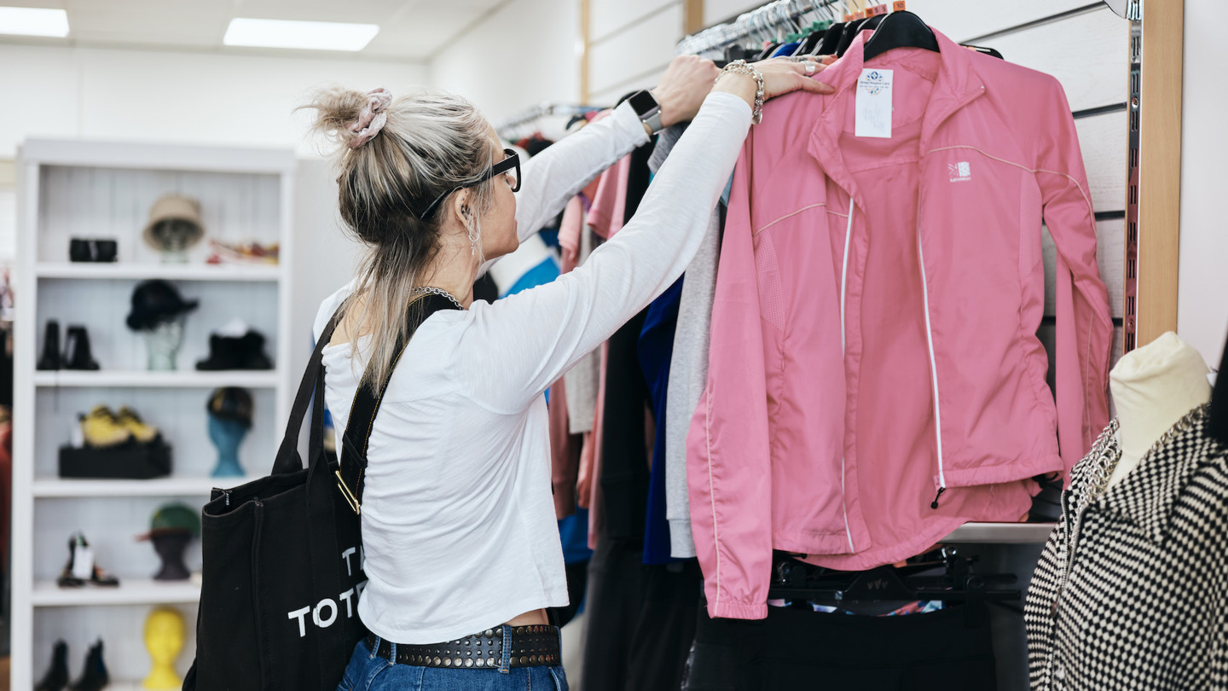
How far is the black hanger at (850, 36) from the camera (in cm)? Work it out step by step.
Edge pixels: (863, 19), (837, 57)
Real span parallel to the image plane ≈ 7.6 cm
Span in pixels = √((863 − 837)² + (57 − 19)²) = 46 px
Focal length ≈ 1000 px
Depth = focal length × real span / span in pixels = 1000 × 7.6 / 46 = 165.2 cm
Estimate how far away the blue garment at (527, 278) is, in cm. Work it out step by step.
Edge pixels: (500, 298), (555, 261)
Real span parallel to the image plane ≈ 18.5 cm
Span in pixels = √((555 − 500)² + (298 − 261)²) = 66 px
Depth = focal length × real span / span in pixels = 1000 × 18.5 / 66 = 280.3 cm
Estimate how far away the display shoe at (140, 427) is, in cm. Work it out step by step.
Edge pixels: (117, 411), (153, 440)
Real span parallel to the image plane ≈ 15.9 cm
Span in pixels = √((153 − 117)² + (440 − 411)²) = 46 px
Depth = focal length × real span / span in pixels = 1000 × 15.9 / 46 = 345.7 cm
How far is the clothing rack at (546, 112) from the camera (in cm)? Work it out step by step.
Edge pixels: (506, 138), (610, 106)
Real span parallel to the image plane ≈ 31.6 cm
Span in pixels = √((610 − 506)² + (138 − 106)²) = 109 px
Depth = focal length × real span / span in pixels = 1000 × 31.6 / 109 = 289.9 cm
